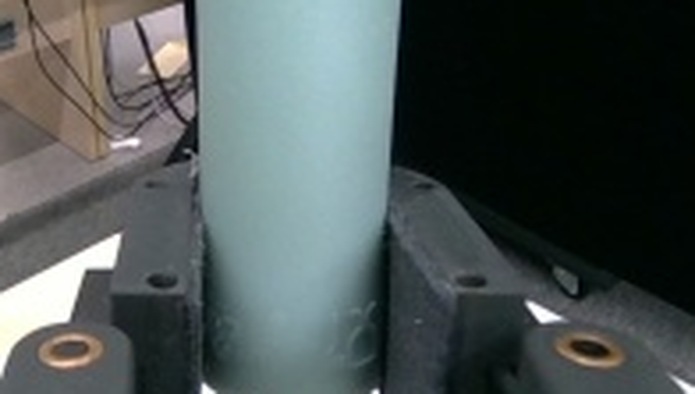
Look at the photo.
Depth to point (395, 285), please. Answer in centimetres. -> Approx. 9.4 centimetres.
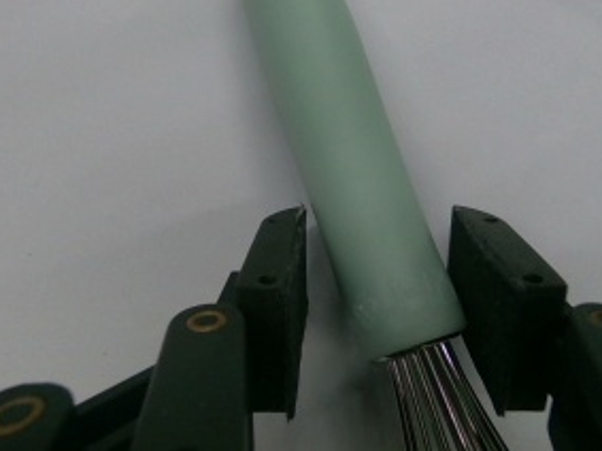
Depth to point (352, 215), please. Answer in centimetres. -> Approx. 9.1 centimetres.
